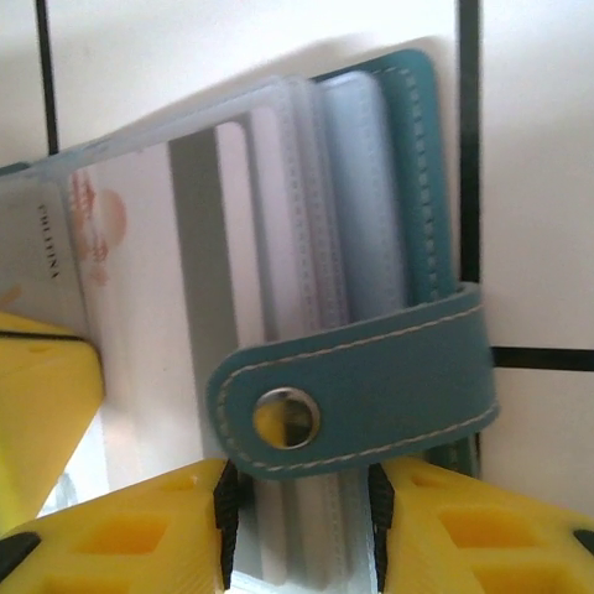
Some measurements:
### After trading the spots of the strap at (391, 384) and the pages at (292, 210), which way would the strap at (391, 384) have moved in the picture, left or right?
left

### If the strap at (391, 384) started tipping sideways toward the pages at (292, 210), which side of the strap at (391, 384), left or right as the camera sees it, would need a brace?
left

